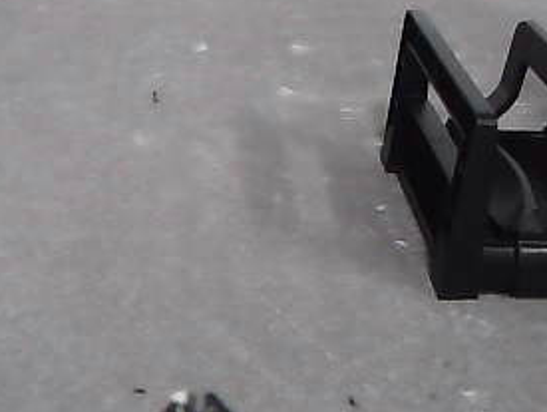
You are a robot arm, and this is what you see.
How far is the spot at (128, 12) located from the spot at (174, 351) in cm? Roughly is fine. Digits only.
37
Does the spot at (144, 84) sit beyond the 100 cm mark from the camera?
no
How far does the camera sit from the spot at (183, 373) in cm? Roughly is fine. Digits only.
31
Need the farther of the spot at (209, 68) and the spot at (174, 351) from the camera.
spot at (209, 68)
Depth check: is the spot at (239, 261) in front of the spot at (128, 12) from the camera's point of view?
yes
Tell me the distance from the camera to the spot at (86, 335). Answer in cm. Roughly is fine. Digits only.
32
